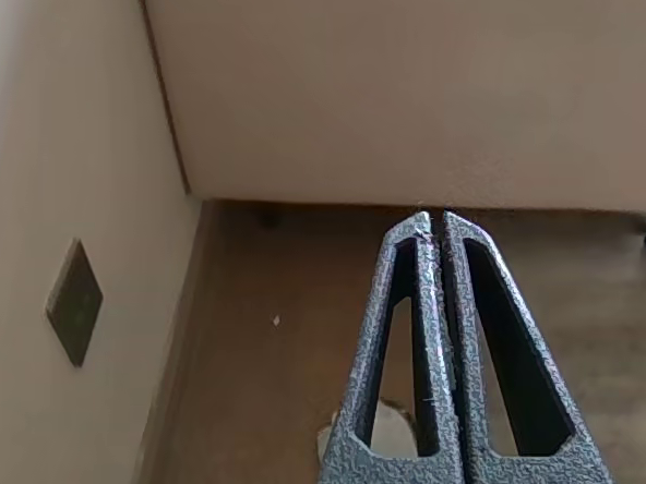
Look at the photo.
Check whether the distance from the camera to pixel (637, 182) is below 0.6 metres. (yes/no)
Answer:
No.
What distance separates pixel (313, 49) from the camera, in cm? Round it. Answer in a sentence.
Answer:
Along the camera's viewing axis, pixel (313, 49) is 86 centimetres out.
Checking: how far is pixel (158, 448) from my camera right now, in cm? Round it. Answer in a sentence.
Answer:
Looking through the camera, pixel (158, 448) is about 91 centimetres away.
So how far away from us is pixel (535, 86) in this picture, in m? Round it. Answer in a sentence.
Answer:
Seen from the camera, pixel (535, 86) lies at a depth of 0.88 metres.
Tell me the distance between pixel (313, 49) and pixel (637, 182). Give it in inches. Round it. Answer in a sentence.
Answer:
In the real scene, pixel (313, 49) and pixel (637, 182) are separated by 19 inches, point to point.
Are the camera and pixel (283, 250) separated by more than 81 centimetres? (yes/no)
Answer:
Yes.
